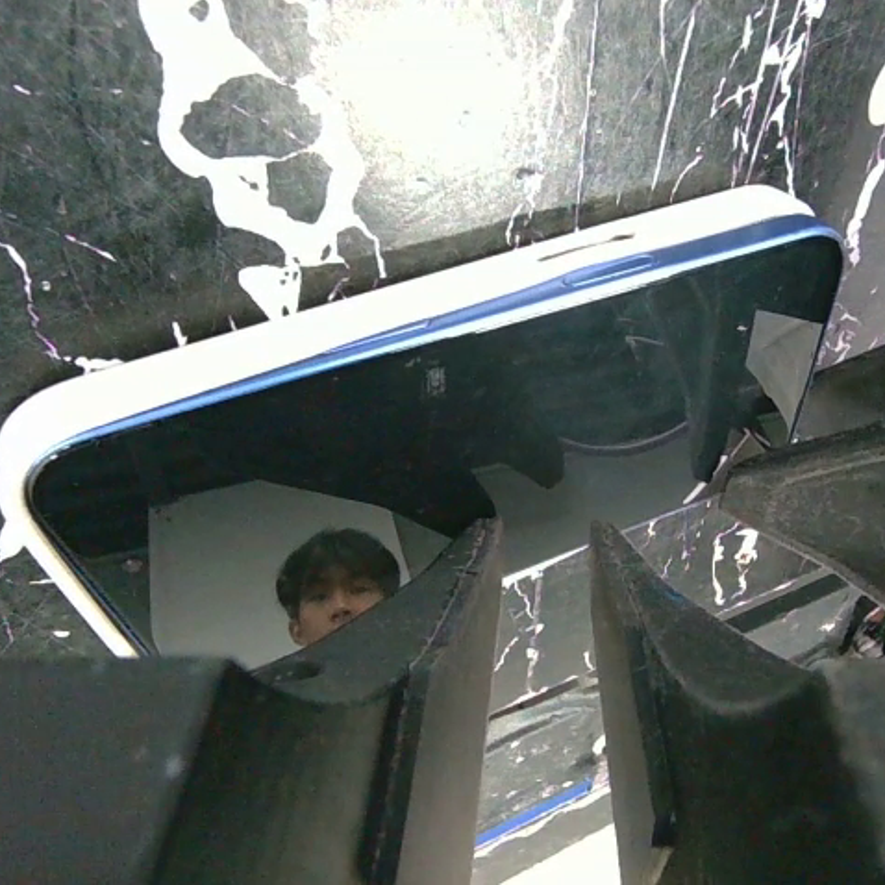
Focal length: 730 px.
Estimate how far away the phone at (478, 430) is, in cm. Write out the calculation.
Actual span ≈ 14.9 cm
Edges: (38, 559), (822, 330)
Apparent span = √((822 - 38)² + (559 - 330)²) = 817 px
Distance = focal length × actual span / apparent span = 730 × 14.9 / 817 = 13.3 cm
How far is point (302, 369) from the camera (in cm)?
10.6
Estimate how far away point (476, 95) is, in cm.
10.9
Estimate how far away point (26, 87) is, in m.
0.084
